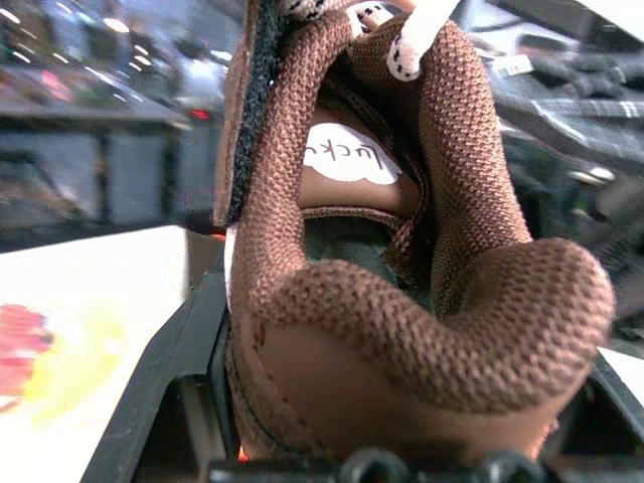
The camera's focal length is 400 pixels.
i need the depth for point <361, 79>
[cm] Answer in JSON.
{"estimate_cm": 8.1}
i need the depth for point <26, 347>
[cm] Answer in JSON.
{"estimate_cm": 31.2}
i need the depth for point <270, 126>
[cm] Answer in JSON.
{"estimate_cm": 6.6}
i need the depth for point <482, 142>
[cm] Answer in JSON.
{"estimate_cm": 6.9}
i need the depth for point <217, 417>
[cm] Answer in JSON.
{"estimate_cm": 6.5}
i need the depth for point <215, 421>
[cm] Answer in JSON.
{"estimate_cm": 6.5}
